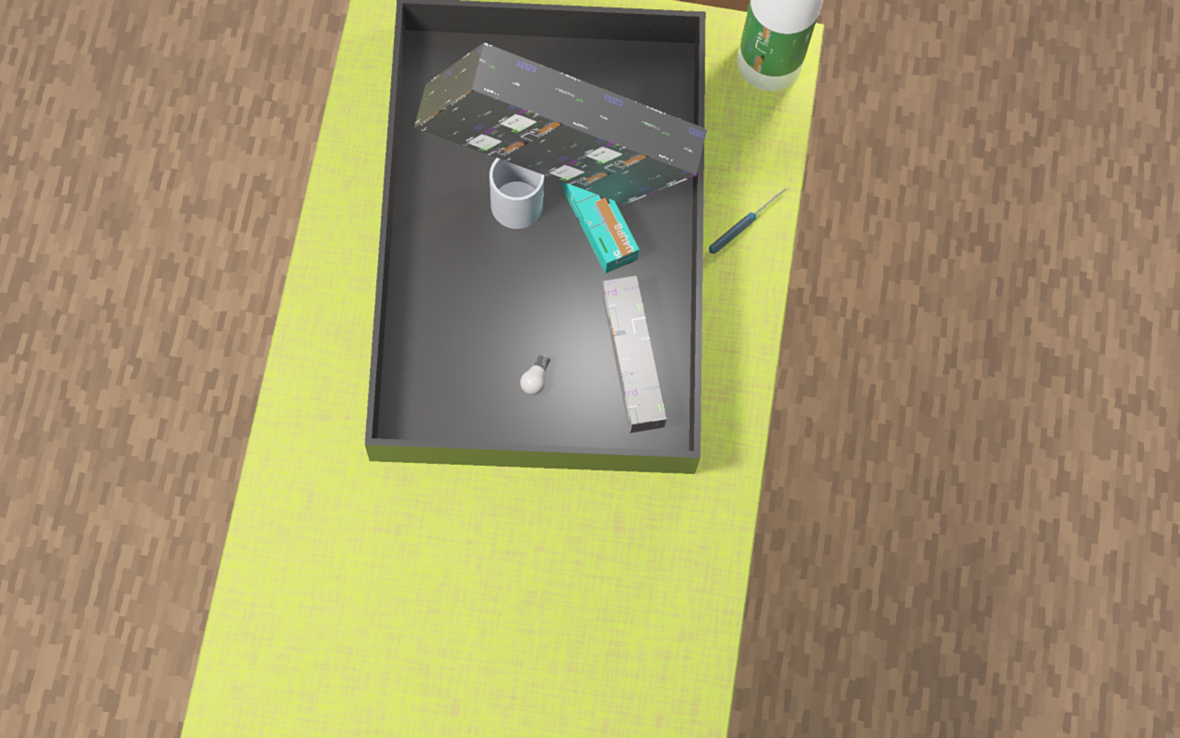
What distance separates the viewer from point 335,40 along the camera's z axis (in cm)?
316.0

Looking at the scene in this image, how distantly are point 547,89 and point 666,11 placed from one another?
376mm

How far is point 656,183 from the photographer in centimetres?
220.2

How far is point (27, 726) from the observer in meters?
2.777

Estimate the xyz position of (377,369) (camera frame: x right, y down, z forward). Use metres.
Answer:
(-0.257, 0.001, 2.228)

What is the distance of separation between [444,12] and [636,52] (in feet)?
0.850

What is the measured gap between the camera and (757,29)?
7.580 feet

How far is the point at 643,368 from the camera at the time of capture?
7.417ft

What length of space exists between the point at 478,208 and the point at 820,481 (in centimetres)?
86.4

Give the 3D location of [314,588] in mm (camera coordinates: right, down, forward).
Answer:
(-329, 262, 2203)

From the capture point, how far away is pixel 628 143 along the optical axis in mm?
2103

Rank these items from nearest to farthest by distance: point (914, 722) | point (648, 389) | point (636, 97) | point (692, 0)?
point (648, 389) → point (636, 97) → point (914, 722) → point (692, 0)

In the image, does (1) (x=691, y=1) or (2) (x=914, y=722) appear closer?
(2) (x=914, y=722)

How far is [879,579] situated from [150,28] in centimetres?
153.8

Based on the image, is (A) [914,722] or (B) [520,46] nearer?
(B) [520,46]

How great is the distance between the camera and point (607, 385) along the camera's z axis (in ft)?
7.523

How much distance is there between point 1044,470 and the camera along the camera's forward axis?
9.718 ft
